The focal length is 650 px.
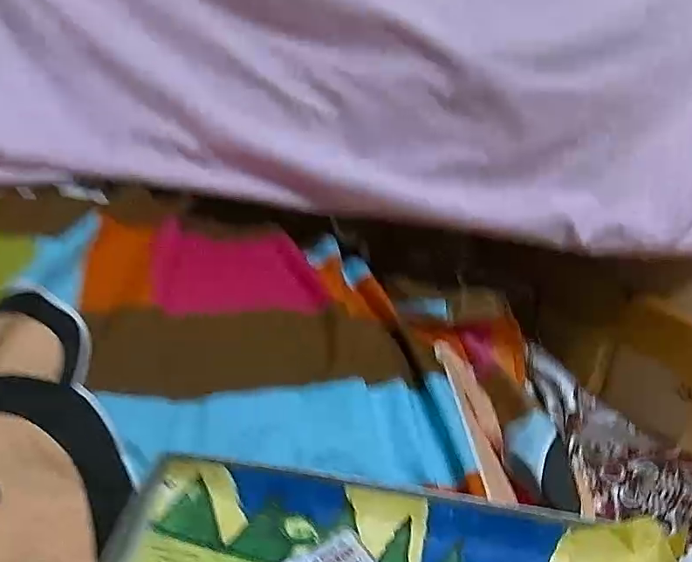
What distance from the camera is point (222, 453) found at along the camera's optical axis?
15.98 inches

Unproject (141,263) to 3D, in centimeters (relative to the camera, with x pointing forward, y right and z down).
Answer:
(46.6, -15.0, -1.6)

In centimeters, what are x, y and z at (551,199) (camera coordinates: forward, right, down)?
(57.1, 18.8, -8.0)

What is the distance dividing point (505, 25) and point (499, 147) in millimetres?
110

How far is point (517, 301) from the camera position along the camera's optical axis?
0.77 metres

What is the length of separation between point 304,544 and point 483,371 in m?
0.26

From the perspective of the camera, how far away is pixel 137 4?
536 mm

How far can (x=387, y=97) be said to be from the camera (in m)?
0.54

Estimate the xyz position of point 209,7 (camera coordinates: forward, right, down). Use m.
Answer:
(0.537, -0.113, -0.250)

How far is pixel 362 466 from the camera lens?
0.42m

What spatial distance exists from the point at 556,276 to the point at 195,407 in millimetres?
490

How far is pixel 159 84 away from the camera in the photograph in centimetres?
52.6

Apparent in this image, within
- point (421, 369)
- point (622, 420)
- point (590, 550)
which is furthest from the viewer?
point (622, 420)

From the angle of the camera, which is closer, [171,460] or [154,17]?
[171,460]

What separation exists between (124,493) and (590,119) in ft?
1.62

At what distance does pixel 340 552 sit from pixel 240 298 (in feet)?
0.69

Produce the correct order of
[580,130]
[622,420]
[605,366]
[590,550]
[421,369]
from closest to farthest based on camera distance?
1. [590,550]
2. [421,369]
3. [580,130]
4. [622,420]
5. [605,366]

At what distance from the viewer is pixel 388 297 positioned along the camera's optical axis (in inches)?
23.86

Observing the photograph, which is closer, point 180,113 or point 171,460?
point 171,460

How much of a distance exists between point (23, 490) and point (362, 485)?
0.21 meters

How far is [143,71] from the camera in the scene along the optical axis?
526 millimetres

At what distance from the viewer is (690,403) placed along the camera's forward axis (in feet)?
1.80

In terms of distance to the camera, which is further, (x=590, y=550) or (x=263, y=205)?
(x=263, y=205)
